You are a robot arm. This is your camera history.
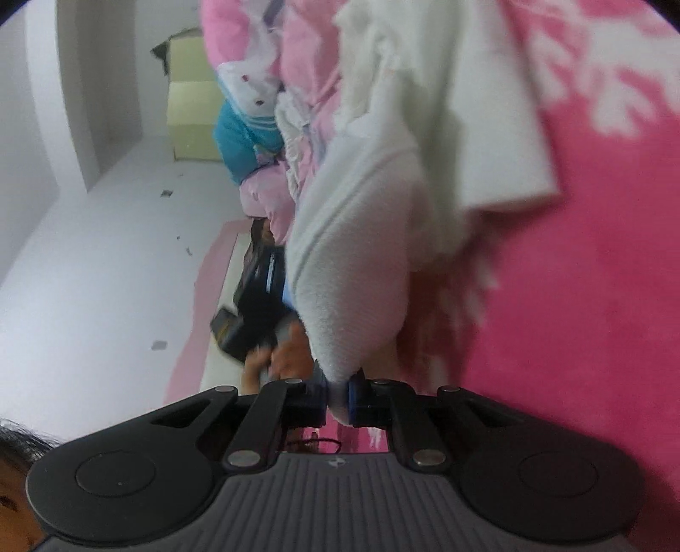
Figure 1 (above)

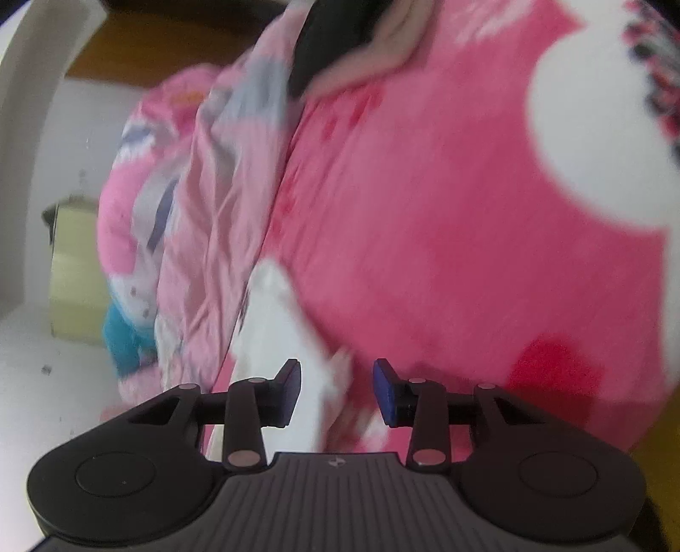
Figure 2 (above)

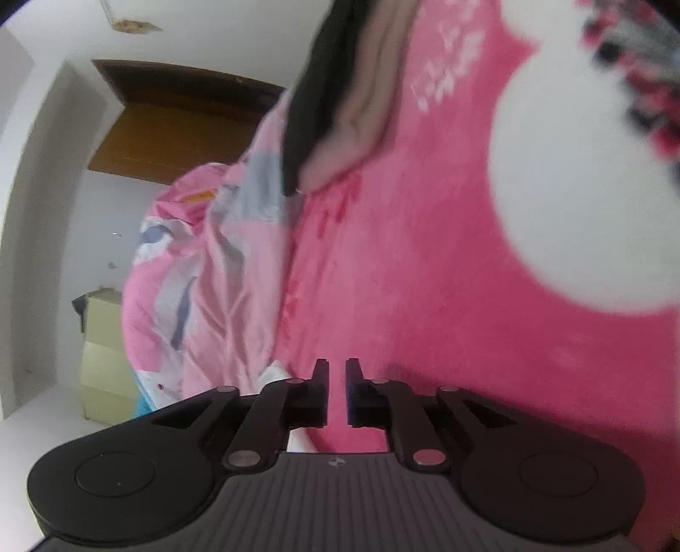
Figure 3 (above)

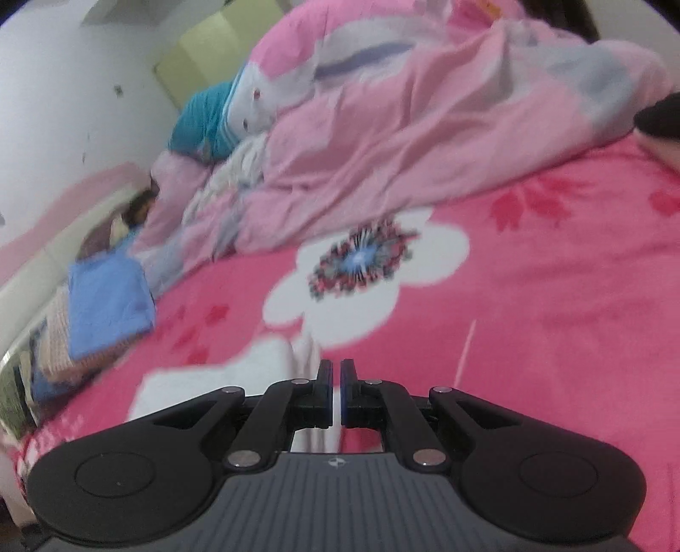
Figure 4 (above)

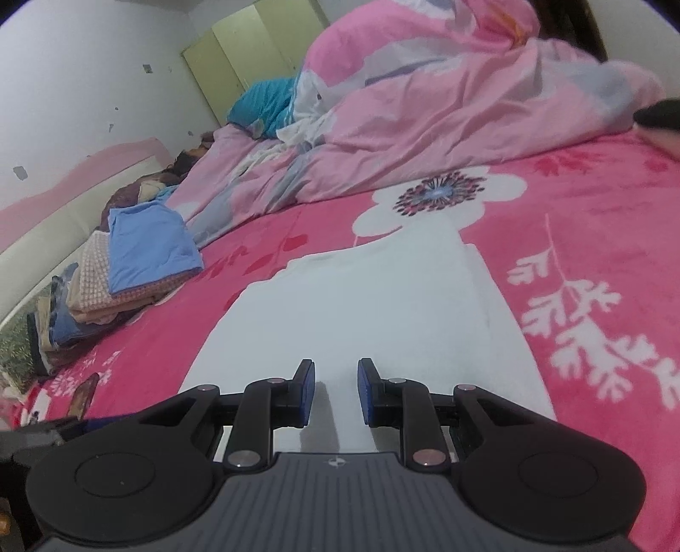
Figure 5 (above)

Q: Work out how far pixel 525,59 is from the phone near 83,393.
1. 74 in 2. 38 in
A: 2
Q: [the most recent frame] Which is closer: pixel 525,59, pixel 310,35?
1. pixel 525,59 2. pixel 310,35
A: 1
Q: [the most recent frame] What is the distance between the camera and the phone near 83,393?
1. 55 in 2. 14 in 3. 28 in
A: 2
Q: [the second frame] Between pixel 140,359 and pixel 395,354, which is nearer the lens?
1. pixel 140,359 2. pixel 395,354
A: 2
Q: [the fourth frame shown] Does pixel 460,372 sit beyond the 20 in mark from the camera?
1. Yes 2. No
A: 2
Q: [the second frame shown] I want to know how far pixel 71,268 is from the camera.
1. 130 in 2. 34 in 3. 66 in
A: 3
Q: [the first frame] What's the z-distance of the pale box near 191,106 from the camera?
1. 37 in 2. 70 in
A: 2
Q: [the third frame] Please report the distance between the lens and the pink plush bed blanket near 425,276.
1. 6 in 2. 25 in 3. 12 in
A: 1
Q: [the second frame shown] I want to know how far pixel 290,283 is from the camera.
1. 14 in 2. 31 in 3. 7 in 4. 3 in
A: 1
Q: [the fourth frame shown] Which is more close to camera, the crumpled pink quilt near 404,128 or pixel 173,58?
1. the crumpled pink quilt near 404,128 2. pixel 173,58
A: 1
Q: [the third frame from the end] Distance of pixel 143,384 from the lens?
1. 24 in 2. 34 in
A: 2
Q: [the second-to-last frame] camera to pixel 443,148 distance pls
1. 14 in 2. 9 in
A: 1
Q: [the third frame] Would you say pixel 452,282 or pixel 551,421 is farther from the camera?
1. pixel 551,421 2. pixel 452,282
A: 2
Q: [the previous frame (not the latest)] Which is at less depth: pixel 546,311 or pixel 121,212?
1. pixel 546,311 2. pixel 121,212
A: 1
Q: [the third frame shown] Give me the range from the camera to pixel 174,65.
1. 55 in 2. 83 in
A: 1
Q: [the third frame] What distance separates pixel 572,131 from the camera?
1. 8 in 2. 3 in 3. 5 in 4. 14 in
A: 2
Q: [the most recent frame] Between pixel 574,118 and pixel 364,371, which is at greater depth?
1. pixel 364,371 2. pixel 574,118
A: 2
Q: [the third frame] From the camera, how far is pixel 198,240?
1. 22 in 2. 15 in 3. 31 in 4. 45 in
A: 3
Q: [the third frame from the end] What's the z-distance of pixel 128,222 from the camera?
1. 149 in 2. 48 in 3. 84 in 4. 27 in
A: 3
